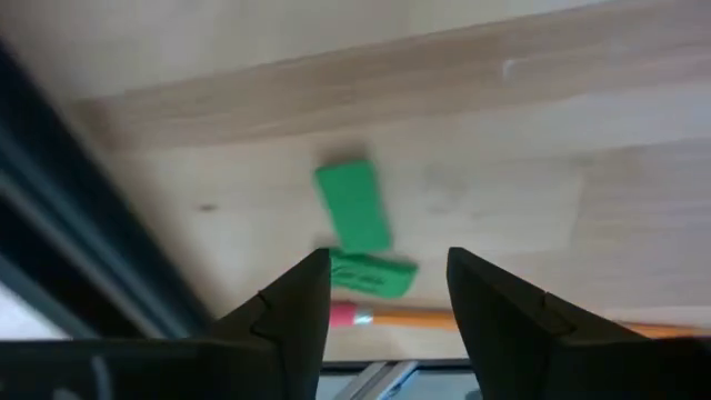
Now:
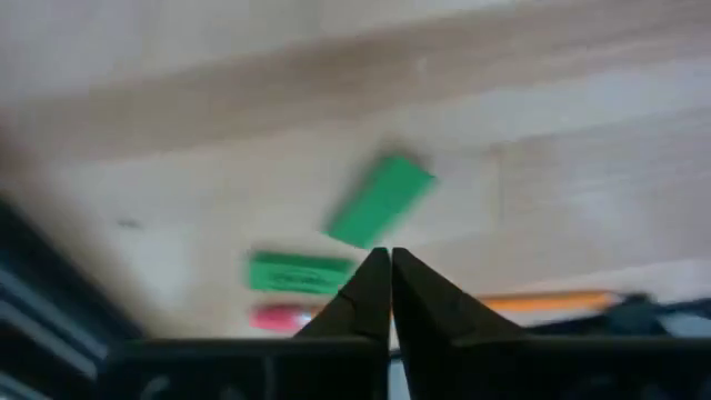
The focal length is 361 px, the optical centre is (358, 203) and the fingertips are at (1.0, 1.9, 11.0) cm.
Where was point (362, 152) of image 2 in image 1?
[440, 153]
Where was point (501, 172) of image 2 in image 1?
[586, 185]
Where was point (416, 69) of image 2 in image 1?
[503, 70]
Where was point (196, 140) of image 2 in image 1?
[277, 131]
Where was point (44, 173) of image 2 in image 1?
[140, 156]
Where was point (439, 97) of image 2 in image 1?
[527, 100]
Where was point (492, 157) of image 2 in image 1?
[577, 167]
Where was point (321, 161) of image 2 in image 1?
[397, 160]
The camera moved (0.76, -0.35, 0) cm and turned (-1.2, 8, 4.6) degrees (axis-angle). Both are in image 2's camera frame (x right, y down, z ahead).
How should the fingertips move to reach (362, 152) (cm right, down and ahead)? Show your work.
Same point in image 1: (440, 153)
Lens distortion: small
Corrected for the turn = (440, 153) rotated by (1.2, -8, -4.6) degrees = (384, 142)
Shift in x = 384 - 362 = 22 px
Pixels from centre = 384 - 358 = 26 px
Depth = (focal length * move right - pixels from centre * move ahead) / shift = (361 * 0.76 - 26 * 0) / 22 = (274.36 - 0) / 22 = 274.36 / 22 = 12.5 cm
Right of the camera = (x - centre x) * depth / focal length = (362 - 358) * 12.5 / 361 = 0.1 cm
Down from the camera = (y - centre y) * depth / focal length = (152 - 203) * 12.5 / 361 = -1.8 cm
Offset = (right, down, depth) - fingertips = (0.1, -1.8, 12.5) - (1.0, 1.9, 11.0) = (-0.9, -3.7, 1.5) cm
Would the fingertips close on that exact spot? no
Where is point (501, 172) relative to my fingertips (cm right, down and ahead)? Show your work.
Same point in image 1: (586, 185)
Lens distortion: small, but there's too little parallax to triangulate reliably
Depth by eye ≈ 14.8 cm
Right of the camera = (x - centre x) * depth / focal length = (501 - 358) * 14.8 / 361 = 5.9 cm
Down from the camera = (y - centre y) * depth / focal length = (172 - 203) * 14.8 / 361 = -1.3 cm
Offset = (right, down, depth) - fingertips = (5.9, -1.3, 14.8) - (1.0, 1.9, 11.0) = (4.9, -3.2, 3.8) cm
Would the fingertips close on that exact spot? no
